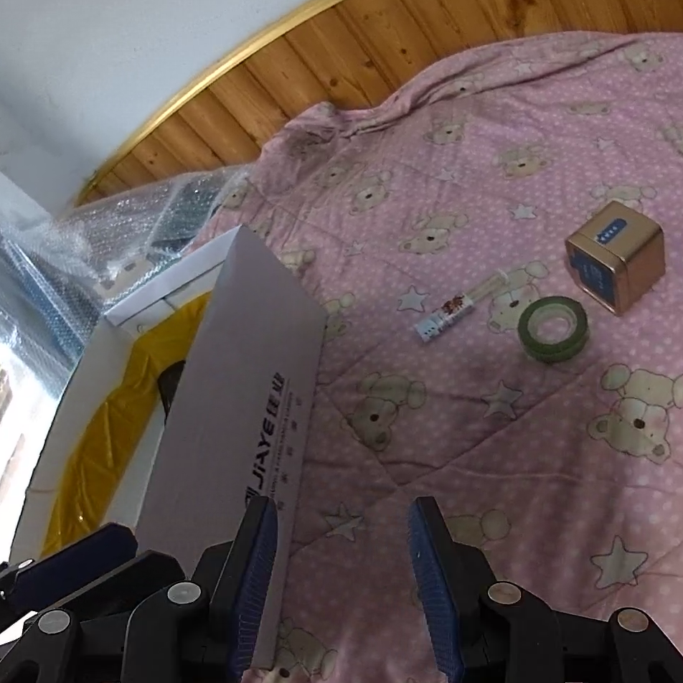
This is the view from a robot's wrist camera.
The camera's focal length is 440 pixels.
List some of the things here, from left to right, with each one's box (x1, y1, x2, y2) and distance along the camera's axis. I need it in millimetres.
1. white cardboard box: [11, 229, 326, 667], 275 mm
2. yellow plastic bag: [42, 293, 209, 556], 392 mm
3. small white tube: [415, 270, 509, 342], 311 mm
4. green tape roll: [517, 296, 588, 364], 269 mm

